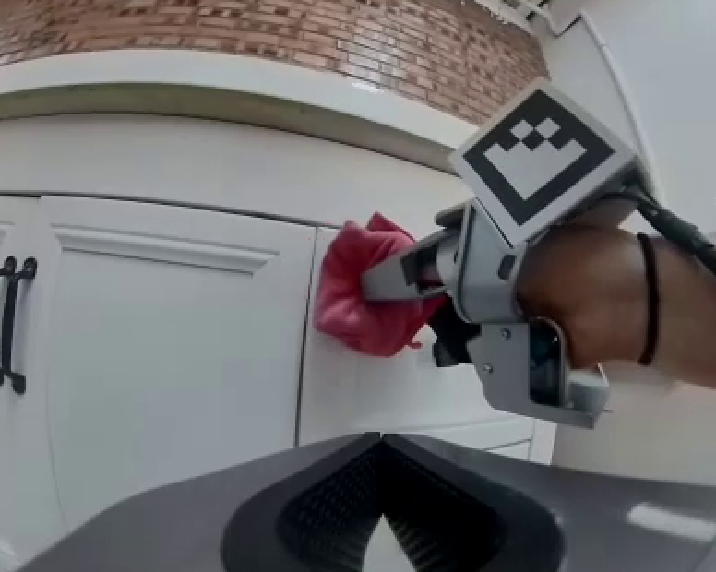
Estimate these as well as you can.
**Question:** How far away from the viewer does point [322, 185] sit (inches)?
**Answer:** 10.4 inches

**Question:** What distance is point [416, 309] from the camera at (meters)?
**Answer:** 0.209 meters

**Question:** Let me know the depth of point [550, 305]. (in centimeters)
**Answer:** 11.8 centimeters

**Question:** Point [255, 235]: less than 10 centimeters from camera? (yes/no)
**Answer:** no

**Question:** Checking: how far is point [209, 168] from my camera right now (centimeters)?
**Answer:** 23.7 centimeters

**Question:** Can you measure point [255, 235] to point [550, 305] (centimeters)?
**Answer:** 22.9 centimeters

